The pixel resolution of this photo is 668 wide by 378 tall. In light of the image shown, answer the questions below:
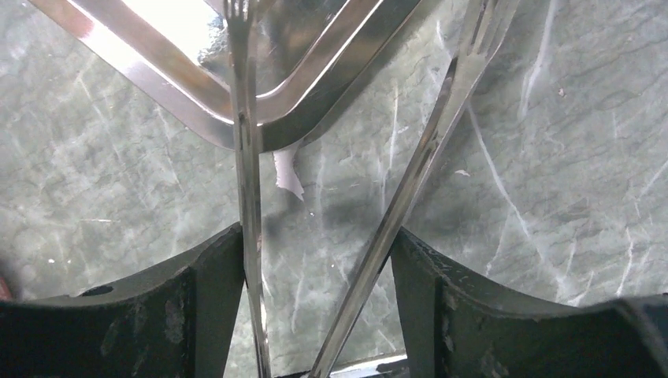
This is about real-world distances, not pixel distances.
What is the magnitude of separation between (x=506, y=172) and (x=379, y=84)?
0.210 ft

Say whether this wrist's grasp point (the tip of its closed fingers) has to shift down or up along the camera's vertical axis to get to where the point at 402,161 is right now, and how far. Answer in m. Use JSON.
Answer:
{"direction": "up", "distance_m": 0.030}

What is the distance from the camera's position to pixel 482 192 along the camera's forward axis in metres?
0.14

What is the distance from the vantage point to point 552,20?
0.387 ft

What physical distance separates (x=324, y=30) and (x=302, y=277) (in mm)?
115

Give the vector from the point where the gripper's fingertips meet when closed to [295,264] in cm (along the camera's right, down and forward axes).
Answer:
(-1.3, 1.9, 2.1)

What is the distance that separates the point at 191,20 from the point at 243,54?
2.3 centimetres

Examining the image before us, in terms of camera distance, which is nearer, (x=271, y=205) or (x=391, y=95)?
(x=391, y=95)

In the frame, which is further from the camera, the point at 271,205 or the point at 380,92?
the point at 271,205

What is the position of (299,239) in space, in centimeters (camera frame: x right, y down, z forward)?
(-1.6, 2.4, 16.5)

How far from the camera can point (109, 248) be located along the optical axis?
180 mm

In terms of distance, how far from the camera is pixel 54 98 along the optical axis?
5.88 inches

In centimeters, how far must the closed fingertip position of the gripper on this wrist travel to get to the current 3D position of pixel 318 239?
1.5

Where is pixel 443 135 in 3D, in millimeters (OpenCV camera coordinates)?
(45, -23, 138)

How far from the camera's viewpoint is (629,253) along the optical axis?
14.9 centimetres

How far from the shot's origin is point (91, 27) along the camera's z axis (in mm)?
126

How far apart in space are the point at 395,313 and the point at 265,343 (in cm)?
7.8

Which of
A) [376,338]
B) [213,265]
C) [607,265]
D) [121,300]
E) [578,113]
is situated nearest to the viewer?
[121,300]

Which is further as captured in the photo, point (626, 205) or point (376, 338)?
point (376, 338)

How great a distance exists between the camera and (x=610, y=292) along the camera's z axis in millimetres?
158

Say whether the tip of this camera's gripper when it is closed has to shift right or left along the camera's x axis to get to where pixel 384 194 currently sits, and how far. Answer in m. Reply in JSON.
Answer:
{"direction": "right", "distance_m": 0.029}

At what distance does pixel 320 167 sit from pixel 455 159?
57 millimetres

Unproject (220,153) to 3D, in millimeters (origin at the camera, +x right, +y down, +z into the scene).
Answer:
(-50, -17, 151)

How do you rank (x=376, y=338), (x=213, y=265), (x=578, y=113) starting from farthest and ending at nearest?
(x=376, y=338) → (x=578, y=113) → (x=213, y=265)

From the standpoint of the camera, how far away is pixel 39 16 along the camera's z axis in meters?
0.14

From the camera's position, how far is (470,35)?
0.403 ft

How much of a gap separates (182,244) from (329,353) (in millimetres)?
101
